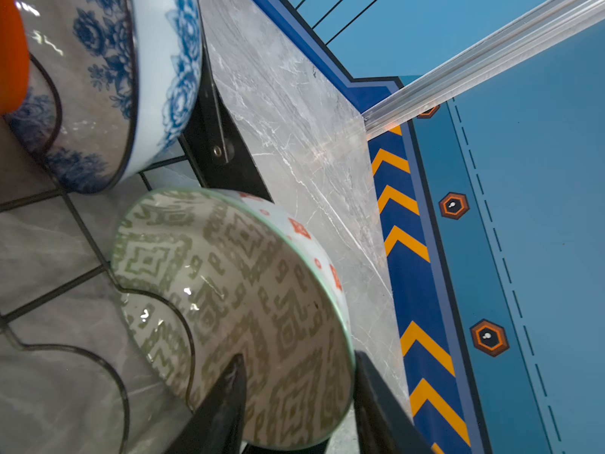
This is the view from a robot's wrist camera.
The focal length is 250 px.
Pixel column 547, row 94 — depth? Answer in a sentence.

The z-distance from the camera to pixel column 547, row 94 is 38.5cm.

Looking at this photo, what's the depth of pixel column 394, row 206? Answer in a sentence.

The distance between the lens and pixel column 394, row 206 is 51.3cm.

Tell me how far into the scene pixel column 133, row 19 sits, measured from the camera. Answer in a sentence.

From where the picture was taken, pixel column 133, row 19 is about 6.8cm away.

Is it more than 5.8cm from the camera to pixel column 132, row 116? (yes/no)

Yes.

